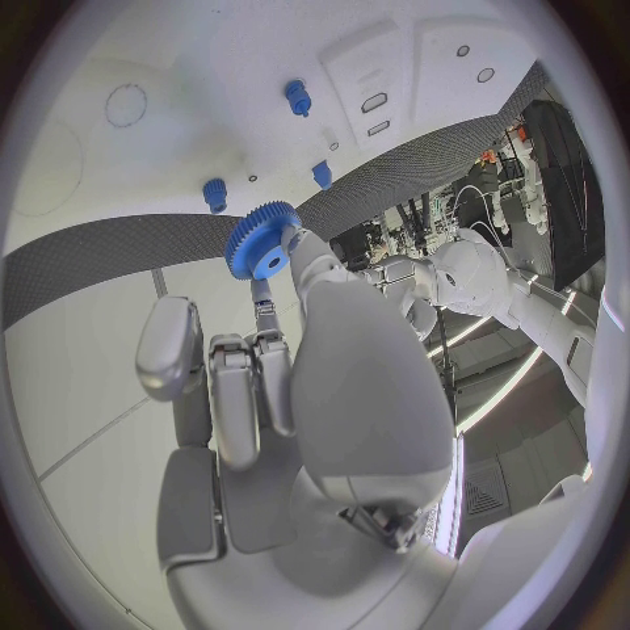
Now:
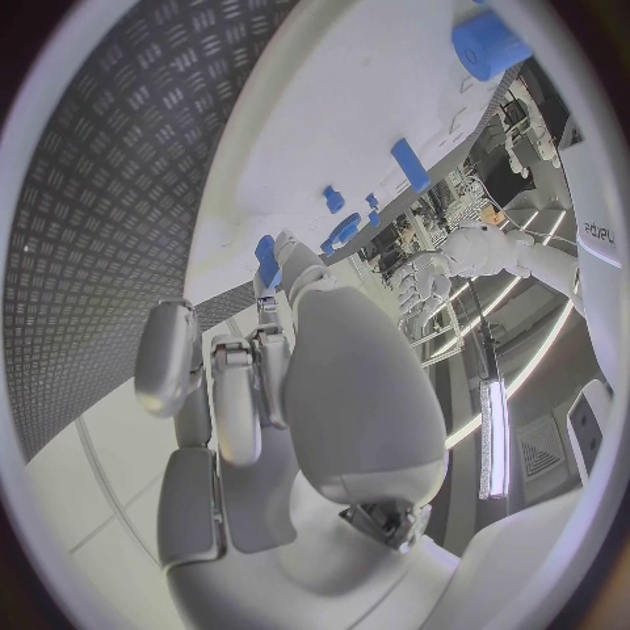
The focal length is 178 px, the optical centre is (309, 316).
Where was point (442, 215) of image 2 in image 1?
[422, 235]
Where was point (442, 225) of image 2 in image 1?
[420, 245]
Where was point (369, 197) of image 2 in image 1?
[297, 84]
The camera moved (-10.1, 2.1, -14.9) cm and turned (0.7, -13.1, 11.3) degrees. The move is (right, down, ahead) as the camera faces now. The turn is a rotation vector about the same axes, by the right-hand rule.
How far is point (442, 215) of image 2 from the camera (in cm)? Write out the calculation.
Match in image 1: (422, 235)
Lens distortion: too large to triangulate
Estimated depth ≈ 66.0 cm
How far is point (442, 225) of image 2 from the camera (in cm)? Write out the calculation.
Match in image 1: (420, 245)
Lens distortion: too large to triangulate
Estimated depth ≈ 67.5 cm
